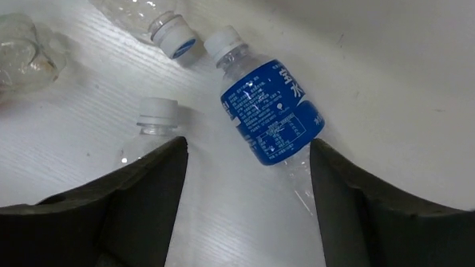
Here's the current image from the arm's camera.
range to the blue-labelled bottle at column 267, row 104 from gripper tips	8.5 cm.
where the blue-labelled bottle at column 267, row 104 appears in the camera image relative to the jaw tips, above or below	Above.
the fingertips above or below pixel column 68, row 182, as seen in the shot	Above.
